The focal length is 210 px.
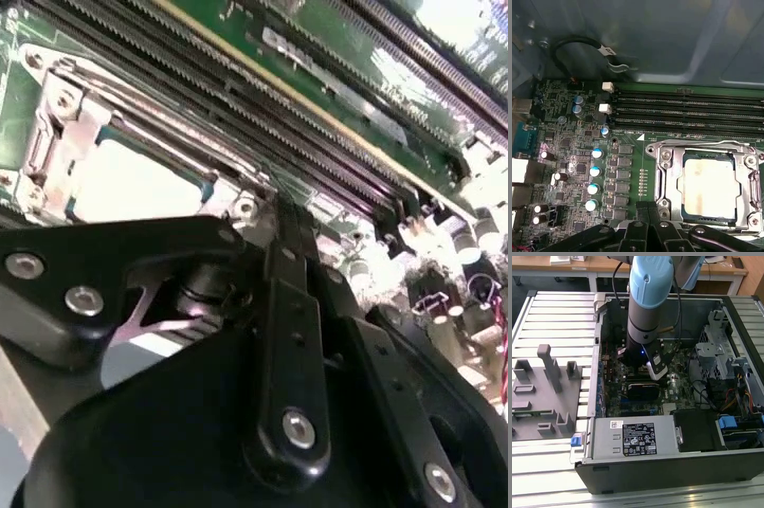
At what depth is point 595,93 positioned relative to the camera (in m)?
0.195

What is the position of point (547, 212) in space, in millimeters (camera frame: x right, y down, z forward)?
(-70, 67, 159)

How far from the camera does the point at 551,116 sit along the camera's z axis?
0.189m

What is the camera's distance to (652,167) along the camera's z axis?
17.5 cm

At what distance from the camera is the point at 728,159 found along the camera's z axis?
0.171m

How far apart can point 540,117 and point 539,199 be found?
70 mm

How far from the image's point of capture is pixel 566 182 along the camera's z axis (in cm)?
17.2

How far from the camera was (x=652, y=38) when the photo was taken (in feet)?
0.470

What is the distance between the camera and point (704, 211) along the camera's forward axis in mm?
158

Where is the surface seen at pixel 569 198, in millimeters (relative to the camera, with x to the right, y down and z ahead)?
(-57, 59, 169)

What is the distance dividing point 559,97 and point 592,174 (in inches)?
3.17

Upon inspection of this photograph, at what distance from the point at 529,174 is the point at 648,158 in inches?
3.67

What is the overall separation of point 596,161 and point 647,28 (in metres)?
0.111

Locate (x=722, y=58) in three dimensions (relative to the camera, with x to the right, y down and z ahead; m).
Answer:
(0.064, -0.051, 0.157)

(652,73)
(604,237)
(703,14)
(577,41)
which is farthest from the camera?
(652,73)

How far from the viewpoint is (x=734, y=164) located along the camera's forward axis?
0.555ft

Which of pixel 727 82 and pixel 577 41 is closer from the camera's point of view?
pixel 577 41

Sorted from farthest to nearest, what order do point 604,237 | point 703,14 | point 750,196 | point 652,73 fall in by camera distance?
point 652,73, point 750,196, point 703,14, point 604,237

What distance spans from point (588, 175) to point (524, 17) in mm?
121

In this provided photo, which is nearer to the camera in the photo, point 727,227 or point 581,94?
point 727,227

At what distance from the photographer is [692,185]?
0.164 metres

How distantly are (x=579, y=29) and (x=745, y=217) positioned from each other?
0.182 m

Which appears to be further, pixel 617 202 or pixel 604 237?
pixel 617 202
